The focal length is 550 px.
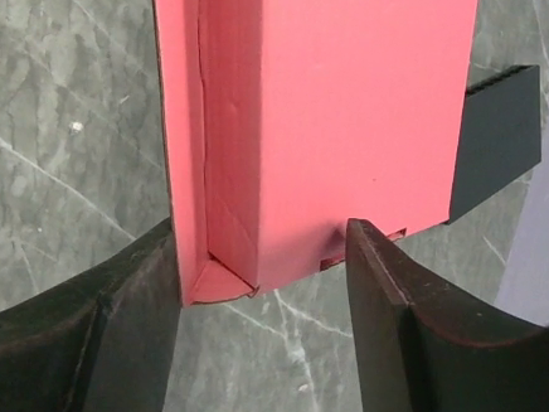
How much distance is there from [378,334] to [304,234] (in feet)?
0.153

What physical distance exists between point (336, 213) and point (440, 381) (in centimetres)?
8.7

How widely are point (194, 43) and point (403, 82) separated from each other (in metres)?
0.057

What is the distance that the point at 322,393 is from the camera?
1.475 feet

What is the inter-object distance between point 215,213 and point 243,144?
0.023m

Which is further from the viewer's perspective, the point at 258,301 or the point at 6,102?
the point at 258,301

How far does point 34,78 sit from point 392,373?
24.2 cm

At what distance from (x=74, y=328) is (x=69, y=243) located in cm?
23.3

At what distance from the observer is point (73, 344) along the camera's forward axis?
75mm

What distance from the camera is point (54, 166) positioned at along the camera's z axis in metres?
0.283

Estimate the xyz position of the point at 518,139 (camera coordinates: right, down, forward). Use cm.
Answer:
(23.0, -6.3, 50.6)

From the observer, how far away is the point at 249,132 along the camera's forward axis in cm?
12.7

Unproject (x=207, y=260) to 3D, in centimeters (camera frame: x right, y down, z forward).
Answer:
(-1.8, 1.4, 14.9)

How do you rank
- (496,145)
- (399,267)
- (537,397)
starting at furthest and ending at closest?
1. (496,145)
2. (399,267)
3. (537,397)

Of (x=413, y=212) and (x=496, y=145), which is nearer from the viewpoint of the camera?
(x=413, y=212)

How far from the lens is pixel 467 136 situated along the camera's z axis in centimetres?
45.6

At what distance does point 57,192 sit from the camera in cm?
28.6

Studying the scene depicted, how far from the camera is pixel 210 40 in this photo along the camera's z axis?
0.127 m

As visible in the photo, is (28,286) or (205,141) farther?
(28,286)

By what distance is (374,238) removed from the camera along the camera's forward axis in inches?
4.89

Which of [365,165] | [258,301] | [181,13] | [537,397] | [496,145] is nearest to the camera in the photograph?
[537,397]

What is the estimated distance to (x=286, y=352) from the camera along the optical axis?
1.362 ft

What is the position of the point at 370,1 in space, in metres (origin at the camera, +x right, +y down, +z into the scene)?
(0.023, -0.049, 0.129)
